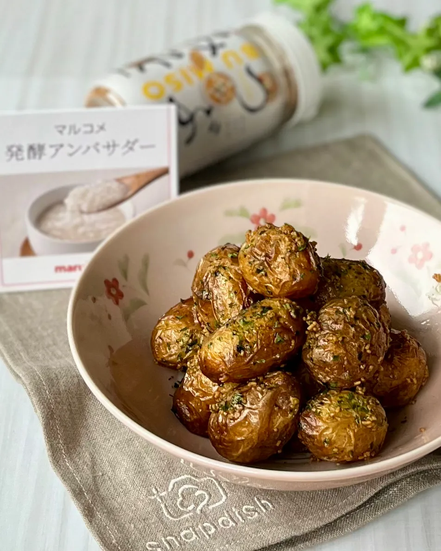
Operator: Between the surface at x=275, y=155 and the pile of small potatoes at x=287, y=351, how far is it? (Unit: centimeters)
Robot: 25.4 cm
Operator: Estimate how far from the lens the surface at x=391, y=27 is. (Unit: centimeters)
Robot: 69.8 cm
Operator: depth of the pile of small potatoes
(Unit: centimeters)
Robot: 42.2 cm
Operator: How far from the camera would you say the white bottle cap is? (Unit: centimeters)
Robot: 61.6 cm
